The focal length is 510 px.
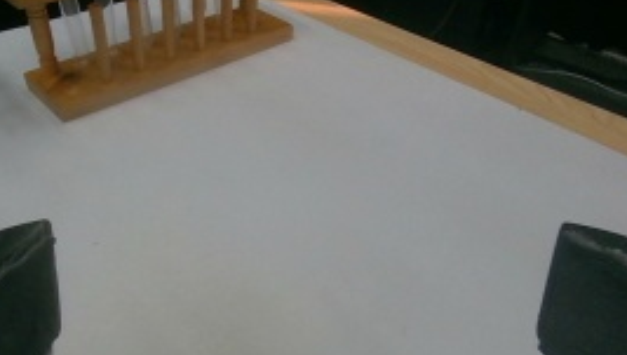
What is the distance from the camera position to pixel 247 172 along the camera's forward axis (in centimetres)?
33.8

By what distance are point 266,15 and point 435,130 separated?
8.59 inches

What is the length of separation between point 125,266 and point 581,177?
0.987ft

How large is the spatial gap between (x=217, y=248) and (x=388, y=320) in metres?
0.100

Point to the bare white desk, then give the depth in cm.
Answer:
(301, 203), 31.9 cm

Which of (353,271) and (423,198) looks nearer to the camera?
(353,271)

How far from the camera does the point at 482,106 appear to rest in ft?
1.424

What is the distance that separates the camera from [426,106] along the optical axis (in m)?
0.427

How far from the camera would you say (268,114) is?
399mm

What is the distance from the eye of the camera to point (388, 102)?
0.427 meters

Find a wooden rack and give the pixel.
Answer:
(149,31)

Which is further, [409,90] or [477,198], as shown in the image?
[409,90]

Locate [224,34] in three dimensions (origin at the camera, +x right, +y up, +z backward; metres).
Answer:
(-0.081, 0.129, -0.463)

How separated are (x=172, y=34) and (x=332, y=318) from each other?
0.921 feet

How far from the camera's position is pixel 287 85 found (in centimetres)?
43.8

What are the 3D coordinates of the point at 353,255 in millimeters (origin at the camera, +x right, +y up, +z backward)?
(21, -43, -288)

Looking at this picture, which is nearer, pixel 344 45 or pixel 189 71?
pixel 189 71

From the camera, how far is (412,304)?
0.265 metres

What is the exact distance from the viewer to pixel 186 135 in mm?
367
